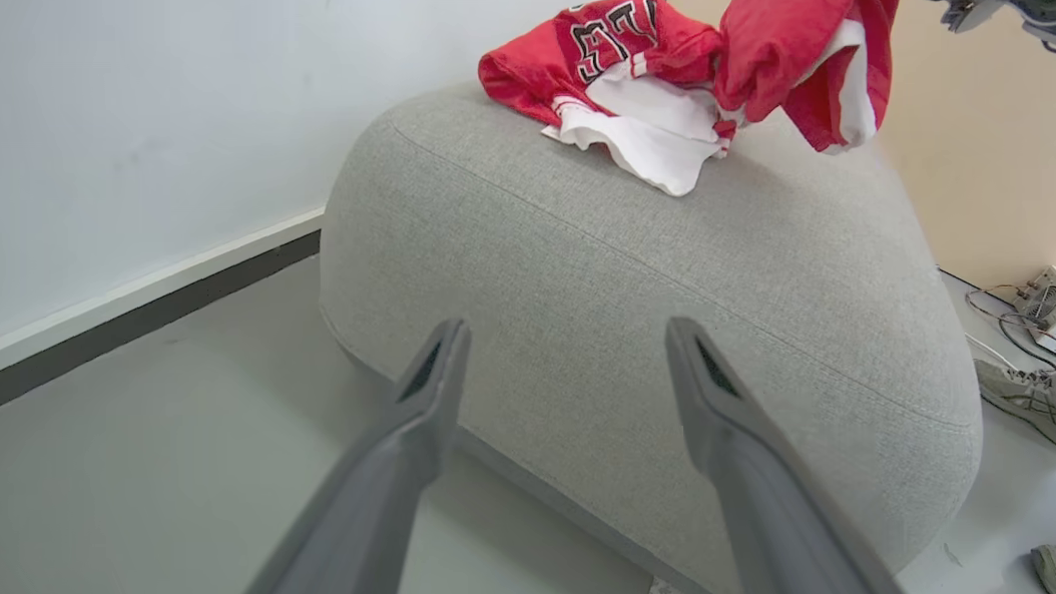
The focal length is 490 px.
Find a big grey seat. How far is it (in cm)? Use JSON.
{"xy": [616, 263], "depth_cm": 34.2}
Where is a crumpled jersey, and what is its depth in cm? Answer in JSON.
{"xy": [616, 54], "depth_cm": 40.2}
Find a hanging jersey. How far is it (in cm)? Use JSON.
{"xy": [796, 24], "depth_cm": 31.1}
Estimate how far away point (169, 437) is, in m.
0.462
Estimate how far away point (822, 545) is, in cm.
5.9
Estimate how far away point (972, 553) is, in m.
0.662
